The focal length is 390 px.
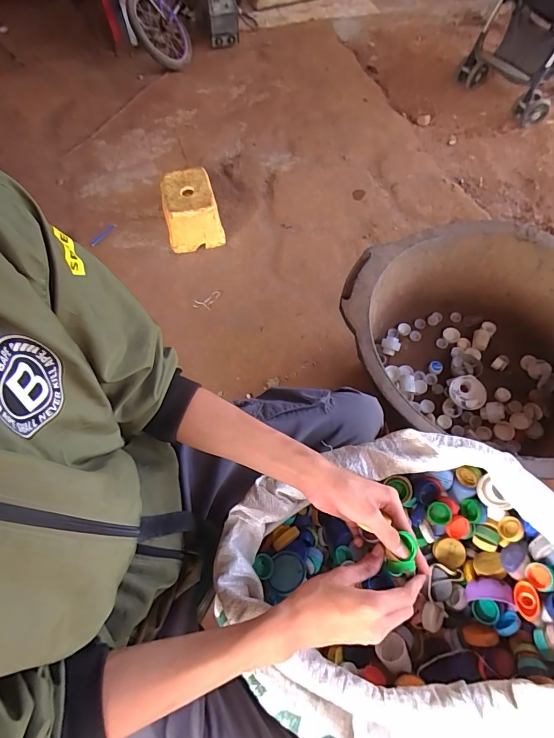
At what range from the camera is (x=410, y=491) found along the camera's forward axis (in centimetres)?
54.1

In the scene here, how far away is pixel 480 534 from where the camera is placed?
514mm

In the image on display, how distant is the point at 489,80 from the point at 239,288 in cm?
172.4

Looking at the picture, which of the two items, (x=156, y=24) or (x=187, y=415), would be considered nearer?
(x=187, y=415)

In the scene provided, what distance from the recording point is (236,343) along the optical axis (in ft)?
4.258

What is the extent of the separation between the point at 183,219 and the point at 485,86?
5.697ft

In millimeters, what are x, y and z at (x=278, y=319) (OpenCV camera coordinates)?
(7, -173, 1346)

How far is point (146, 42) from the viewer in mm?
2114

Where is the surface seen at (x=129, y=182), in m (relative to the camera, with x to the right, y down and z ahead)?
(-0.650, -0.824, 1.714)

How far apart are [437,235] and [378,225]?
2.467 feet

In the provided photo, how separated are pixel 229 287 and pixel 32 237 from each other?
3.745 feet

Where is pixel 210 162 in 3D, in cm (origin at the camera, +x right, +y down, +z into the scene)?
(-30.4, -93.9, 176.9)

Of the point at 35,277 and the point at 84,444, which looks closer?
the point at 35,277

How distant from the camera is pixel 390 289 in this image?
0.877 meters

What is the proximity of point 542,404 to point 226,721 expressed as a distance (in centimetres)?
84.1

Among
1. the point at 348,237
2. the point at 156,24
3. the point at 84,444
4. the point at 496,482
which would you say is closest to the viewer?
the point at 84,444

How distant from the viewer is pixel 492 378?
901 mm

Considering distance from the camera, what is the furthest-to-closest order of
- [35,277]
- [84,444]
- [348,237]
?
1. [348,237]
2. [84,444]
3. [35,277]

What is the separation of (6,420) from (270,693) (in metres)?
0.383

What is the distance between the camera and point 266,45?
221.0 cm

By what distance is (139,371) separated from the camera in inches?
15.57

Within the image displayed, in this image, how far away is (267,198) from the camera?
1.653m
